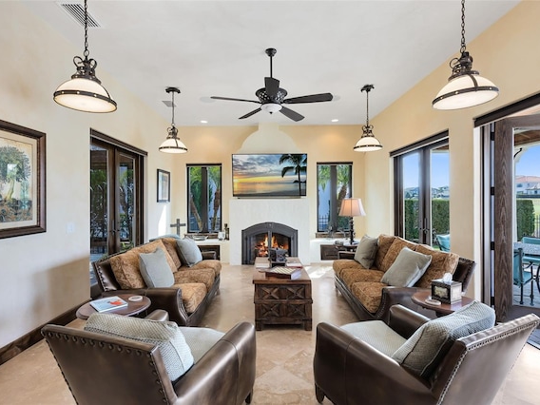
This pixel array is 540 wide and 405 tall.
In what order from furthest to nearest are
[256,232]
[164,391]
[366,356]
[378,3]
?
[256,232] > [378,3] > [366,356] > [164,391]

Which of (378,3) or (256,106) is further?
(256,106)

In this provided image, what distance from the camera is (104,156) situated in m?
4.22

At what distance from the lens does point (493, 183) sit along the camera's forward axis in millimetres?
3318

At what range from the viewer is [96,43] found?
3.21 meters

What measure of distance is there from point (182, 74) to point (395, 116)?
3961mm

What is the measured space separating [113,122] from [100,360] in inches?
155

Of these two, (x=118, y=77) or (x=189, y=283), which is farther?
(x=118, y=77)

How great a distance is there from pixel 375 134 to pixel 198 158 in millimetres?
4270

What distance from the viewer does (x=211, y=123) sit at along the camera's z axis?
6.59 metres

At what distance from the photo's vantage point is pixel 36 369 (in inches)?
92.8

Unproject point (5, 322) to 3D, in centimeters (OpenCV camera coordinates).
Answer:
(-246, 111, 246)

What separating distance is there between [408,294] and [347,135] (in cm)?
492

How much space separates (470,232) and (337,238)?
3.49 m

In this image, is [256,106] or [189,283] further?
[256,106]

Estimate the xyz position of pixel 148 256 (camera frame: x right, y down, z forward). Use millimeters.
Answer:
(-1356, 599, 3015)

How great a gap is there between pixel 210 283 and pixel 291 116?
105 inches

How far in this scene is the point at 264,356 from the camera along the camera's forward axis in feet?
8.51

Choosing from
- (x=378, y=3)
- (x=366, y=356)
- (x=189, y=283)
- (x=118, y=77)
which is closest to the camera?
(x=366, y=356)

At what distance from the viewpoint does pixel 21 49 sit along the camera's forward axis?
262cm

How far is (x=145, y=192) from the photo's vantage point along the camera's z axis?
542 centimetres

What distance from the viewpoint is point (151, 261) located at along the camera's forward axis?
2.98 meters

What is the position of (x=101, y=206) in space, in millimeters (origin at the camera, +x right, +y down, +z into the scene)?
(-2606, 66, 4145)
